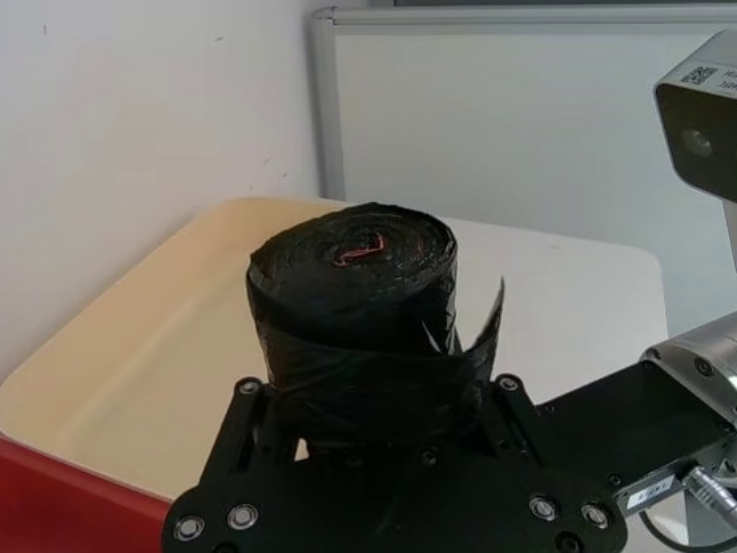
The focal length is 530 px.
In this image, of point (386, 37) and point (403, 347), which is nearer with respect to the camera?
point (403, 347)

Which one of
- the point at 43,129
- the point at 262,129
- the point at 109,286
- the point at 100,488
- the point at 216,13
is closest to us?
the point at 100,488

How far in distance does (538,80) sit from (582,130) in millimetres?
107

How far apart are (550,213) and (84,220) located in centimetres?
72.0

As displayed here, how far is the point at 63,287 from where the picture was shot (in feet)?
1.55

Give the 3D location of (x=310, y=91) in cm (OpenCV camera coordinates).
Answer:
(-9.8, -31.4, 89.4)

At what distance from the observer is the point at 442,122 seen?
2.915ft

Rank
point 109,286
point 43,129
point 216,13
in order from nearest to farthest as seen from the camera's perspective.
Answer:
point 43,129 → point 109,286 → point 216,13

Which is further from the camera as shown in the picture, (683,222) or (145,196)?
(683,222)

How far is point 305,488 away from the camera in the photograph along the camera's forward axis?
111mm

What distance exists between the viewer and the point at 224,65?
2.158 feet

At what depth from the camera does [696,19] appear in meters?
0.72

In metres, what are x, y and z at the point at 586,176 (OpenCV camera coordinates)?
(0.359, -0.165, 0.866)

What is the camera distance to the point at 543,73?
0.81 metres

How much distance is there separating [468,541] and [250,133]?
714 mm

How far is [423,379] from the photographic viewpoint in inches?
4.70

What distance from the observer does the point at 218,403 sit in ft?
1.63

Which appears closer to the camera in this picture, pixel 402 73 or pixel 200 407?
pixel 200 407

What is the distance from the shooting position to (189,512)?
0.344 feet

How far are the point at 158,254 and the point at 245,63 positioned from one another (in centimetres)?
30.5

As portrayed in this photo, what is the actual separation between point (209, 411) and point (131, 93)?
1.054 feet

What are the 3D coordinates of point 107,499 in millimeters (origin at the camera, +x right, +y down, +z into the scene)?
(-165, 141, 324)

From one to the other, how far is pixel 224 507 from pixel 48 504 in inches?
13.35
